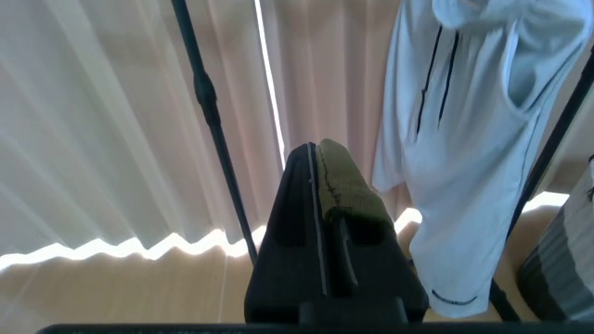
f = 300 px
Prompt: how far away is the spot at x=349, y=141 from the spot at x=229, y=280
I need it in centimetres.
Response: 68.3 centimetres

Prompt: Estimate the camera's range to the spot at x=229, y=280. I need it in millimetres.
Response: 1137 millimetres

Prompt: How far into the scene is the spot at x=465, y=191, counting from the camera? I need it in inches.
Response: 22.6 inches

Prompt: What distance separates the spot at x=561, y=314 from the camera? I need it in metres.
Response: 0.816 metres

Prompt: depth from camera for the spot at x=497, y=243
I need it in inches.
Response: 22.9 inches

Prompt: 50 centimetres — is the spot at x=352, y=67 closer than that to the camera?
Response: No

